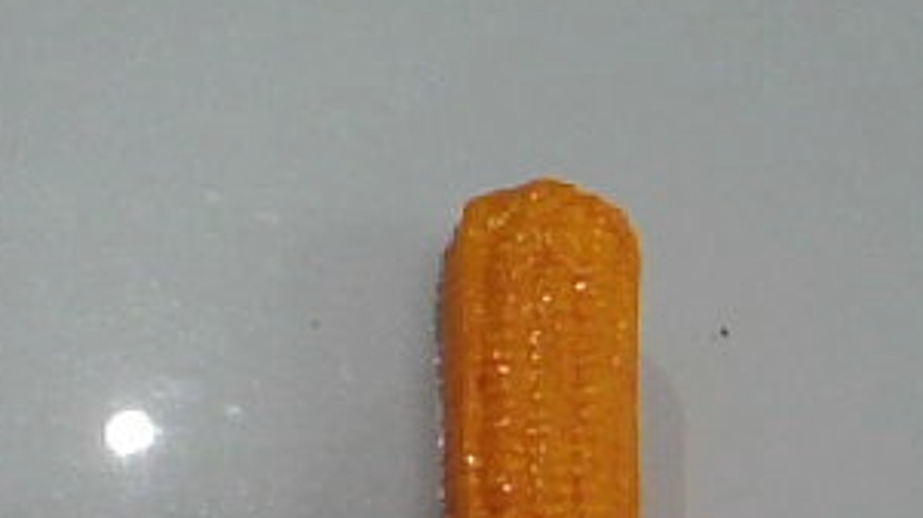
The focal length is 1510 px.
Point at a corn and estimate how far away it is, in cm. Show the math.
Location: (544, 265)
Edges: (444, 485), (635, 483)
Span in the image = √((635 - 444)² + (485 - 483)²) = 191 px
Actual span ≈ 3.8 cm
Distance = focal length × actual span / span in the image = 1510 × 3.8 / 191 = 30.0 cm
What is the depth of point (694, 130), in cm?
39.9
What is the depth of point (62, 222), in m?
0.397
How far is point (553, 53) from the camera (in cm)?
41.8
